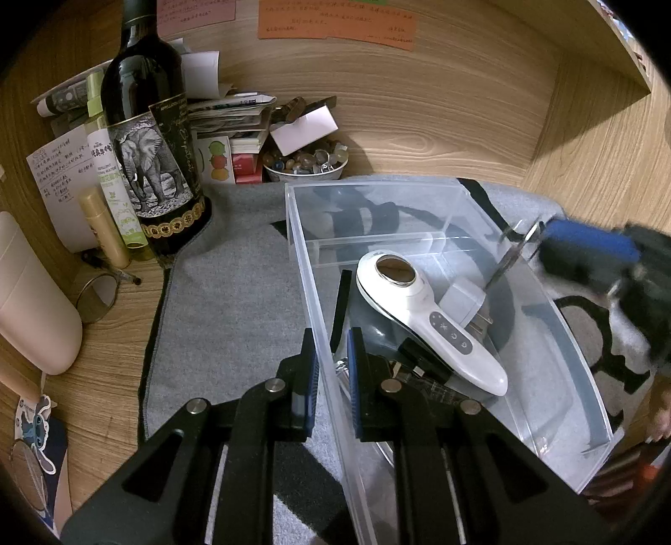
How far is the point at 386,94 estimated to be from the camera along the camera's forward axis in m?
0.299

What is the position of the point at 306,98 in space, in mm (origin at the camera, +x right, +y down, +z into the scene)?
(-40, -233, 291)

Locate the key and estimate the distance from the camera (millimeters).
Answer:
(510, 256), 169 millimeters

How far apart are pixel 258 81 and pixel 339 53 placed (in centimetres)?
11.2

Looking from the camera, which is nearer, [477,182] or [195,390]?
[195,390]

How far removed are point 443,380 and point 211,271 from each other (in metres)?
0.205

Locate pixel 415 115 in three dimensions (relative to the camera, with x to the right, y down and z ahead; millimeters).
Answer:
(121, -236, 327)

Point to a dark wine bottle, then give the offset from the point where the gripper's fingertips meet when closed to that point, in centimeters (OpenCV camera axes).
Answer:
(155,143), offset (-12.8, -12.5, 0.2)

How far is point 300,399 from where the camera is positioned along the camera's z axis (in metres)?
0.072

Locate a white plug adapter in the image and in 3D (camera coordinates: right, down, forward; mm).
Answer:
[464, 298], at (95, 20, 173)

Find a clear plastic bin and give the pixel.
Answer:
(457, 197)

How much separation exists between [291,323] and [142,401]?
0.137m

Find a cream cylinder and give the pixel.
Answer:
[29, 302]

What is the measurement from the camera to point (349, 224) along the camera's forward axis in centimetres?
21.7

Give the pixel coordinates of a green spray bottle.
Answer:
(118, 189)

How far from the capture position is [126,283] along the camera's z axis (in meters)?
0.207

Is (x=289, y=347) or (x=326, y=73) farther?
(x=326, y=73)

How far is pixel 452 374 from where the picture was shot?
0.158 meters

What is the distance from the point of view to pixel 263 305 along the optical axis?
0.197 meters

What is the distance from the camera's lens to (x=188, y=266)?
0.199 m

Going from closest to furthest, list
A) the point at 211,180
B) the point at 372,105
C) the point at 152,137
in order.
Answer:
the point at 152,137 → the point at 211,180 → the point at 372,105

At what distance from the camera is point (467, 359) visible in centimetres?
15.5

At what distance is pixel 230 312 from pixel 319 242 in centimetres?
9.6
